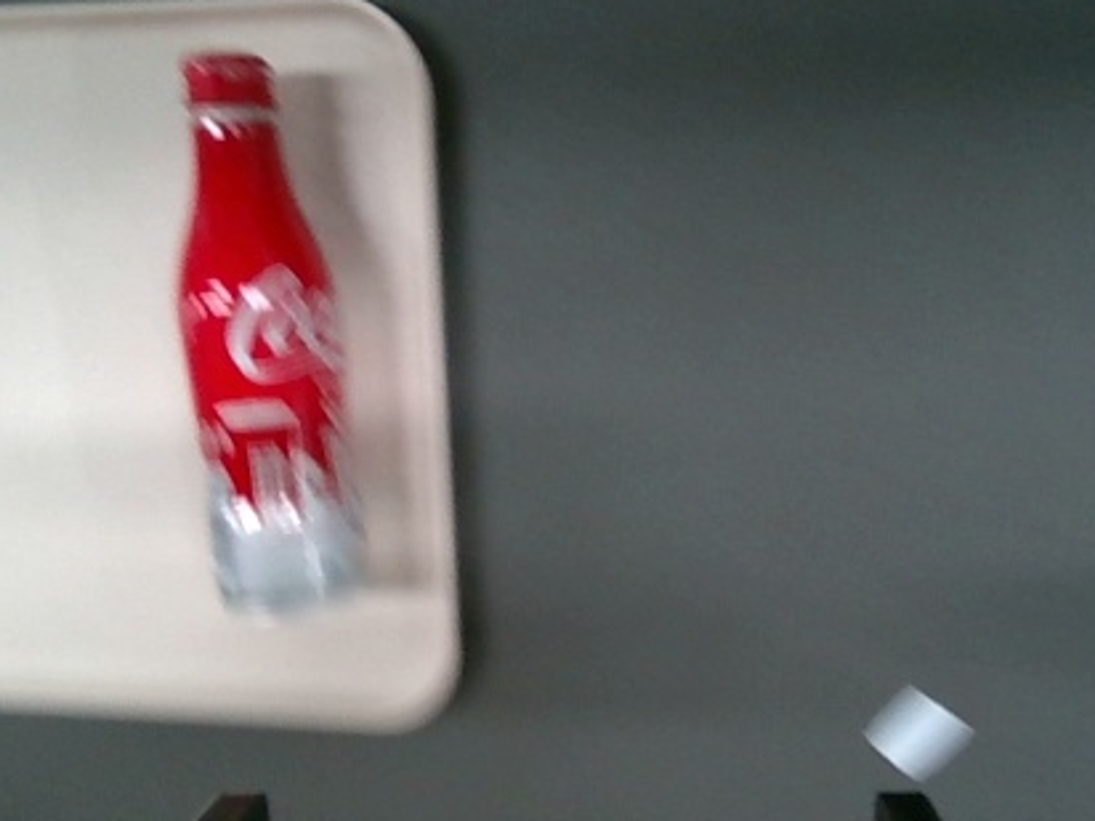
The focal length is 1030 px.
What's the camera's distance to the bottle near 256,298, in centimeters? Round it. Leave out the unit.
33

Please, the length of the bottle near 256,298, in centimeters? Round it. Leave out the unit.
19

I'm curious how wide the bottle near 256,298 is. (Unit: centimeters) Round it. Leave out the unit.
5

